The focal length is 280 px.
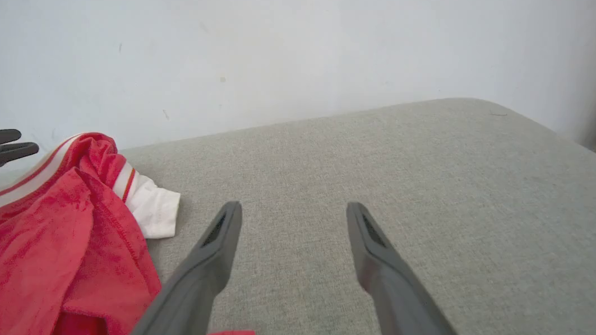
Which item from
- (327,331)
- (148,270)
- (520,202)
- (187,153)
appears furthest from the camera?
(187,153)

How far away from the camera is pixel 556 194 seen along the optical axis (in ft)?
0.773

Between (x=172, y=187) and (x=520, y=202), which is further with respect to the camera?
(x=172, y=187)

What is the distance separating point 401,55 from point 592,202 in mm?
397

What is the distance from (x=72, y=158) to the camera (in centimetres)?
25.8

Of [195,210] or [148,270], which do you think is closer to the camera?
[148,270]

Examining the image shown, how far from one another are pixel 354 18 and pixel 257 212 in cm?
40.8

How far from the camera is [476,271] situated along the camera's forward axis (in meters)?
0.182

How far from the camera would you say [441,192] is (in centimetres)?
24.8

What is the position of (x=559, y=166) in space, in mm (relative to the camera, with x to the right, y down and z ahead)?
(260, -2, 270)

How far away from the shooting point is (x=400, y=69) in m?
0.549

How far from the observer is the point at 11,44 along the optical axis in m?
0.433

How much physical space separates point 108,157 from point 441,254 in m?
0.297

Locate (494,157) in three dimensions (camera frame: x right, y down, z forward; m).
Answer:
(0.206, -0.010, 0.290)

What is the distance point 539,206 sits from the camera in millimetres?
224

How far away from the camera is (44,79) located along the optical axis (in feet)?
1.546

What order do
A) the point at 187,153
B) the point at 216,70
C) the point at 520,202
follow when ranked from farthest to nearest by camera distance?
1. the point at 216,70
2. the point at 187,153
3. the point at 520,202

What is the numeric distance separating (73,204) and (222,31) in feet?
1.217

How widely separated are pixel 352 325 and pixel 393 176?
0.153 meters

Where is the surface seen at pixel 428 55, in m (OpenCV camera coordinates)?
(0.251, -0.216, 0.541)

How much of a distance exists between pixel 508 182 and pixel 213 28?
468 millimetres

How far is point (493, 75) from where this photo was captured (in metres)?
0.581

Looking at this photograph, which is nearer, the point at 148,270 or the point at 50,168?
the point at 148,270
